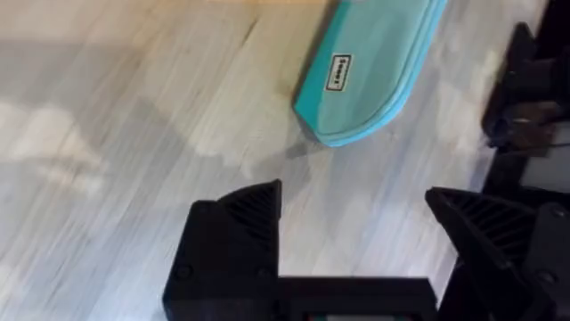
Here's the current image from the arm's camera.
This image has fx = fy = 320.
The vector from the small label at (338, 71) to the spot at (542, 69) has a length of 402 millimetres.
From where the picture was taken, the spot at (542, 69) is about 480 millimetres away.
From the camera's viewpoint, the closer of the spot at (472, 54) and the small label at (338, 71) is the small label at (338, 71).
